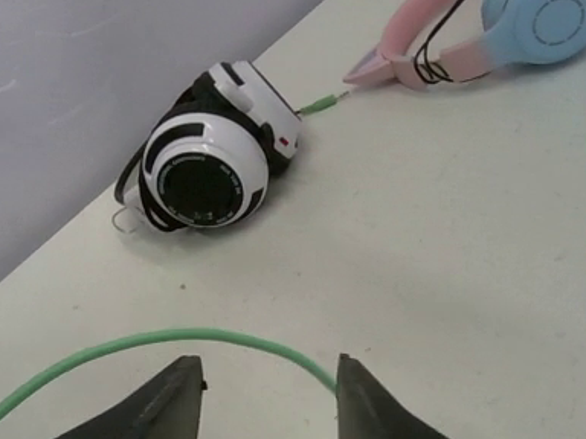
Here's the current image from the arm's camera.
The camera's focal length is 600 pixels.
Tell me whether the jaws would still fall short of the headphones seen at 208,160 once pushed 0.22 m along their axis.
Yes
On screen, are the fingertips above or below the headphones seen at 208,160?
Below
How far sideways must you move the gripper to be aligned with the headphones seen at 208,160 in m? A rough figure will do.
0.06 to the left
